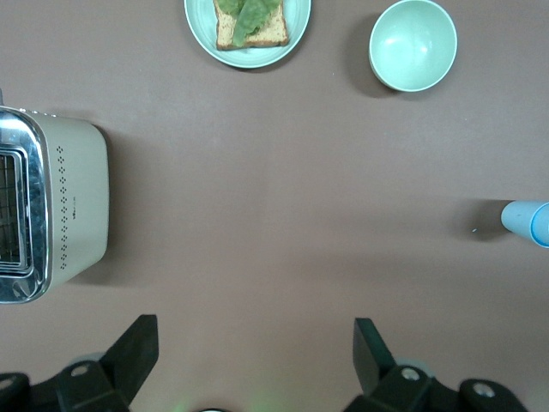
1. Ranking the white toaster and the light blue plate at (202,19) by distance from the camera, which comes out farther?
the light blue plate
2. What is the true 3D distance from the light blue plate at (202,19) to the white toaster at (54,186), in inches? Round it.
about 13 inches
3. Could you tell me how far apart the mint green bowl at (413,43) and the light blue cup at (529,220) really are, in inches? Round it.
about 13 inches
